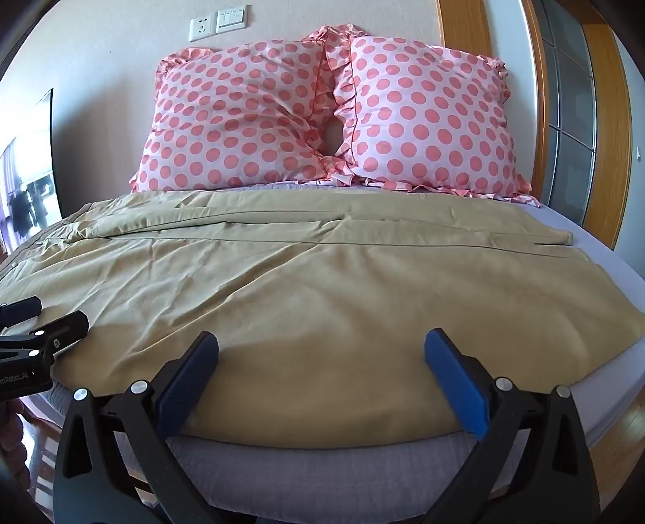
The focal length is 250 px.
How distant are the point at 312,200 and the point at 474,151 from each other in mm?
328

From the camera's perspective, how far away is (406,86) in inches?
13.96

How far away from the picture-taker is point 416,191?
1.318 ft

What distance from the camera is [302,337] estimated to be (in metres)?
0.121

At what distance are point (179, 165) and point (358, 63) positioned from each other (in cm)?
41.9

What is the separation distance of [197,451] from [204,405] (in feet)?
0.071

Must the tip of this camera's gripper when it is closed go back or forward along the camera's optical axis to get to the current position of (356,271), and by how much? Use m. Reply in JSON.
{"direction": "forward", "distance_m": 0.044}

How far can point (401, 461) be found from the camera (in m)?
0.065

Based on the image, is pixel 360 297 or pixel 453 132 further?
pixel 453 132

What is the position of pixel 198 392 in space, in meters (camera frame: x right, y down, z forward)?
(-0.049, 0.053, 0.081)

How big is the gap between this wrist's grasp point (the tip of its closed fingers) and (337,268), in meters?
0.057

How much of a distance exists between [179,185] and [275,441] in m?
0.472

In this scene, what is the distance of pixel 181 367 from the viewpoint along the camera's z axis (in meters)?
0.075

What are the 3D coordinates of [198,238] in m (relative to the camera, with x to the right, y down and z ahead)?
(-0.121, -0.022, 0.221)

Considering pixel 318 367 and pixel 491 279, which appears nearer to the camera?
pixel 318 367

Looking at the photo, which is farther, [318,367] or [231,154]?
[231,154]

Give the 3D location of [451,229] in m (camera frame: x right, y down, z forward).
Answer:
(0.131, -0.033, 0.227)

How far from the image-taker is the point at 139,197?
0.391 m

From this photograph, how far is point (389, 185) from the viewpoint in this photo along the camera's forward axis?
40.5 cm

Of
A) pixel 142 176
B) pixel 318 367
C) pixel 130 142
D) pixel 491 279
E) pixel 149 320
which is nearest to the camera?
pixel 318 367

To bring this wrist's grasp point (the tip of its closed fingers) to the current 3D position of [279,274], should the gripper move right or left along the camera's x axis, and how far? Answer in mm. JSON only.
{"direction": "left", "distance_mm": 31}

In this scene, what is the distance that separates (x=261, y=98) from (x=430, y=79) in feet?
1.128

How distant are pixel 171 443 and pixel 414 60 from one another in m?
0.600

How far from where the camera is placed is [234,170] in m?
0.411

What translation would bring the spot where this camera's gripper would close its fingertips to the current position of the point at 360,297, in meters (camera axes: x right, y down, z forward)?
(0.022, -0.015, 0.018)

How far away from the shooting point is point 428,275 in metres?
0.166

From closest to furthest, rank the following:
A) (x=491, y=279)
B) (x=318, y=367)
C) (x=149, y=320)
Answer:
(x=318, y=367), (x=149, y=320), (x=491, y=279)
